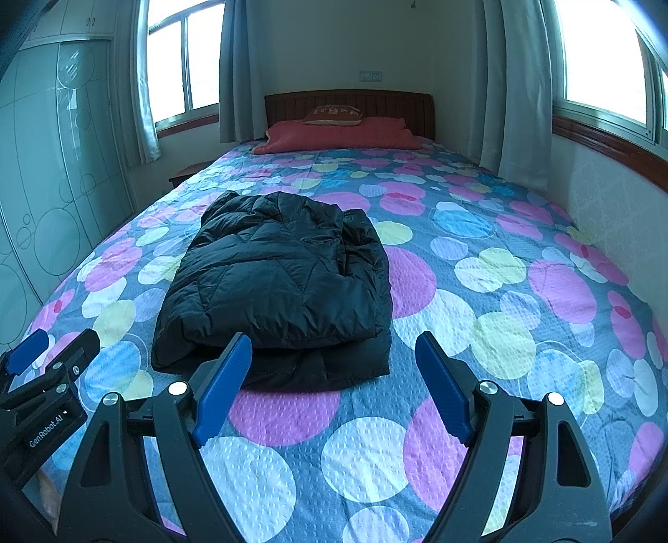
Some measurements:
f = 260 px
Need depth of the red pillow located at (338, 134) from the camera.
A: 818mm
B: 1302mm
B: 1302mm
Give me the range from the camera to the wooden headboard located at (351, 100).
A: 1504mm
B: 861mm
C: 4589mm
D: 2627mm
A: 1504mm
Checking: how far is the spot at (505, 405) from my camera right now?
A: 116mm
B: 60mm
B: 60mm
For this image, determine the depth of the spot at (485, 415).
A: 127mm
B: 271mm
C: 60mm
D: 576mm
C: 60mm
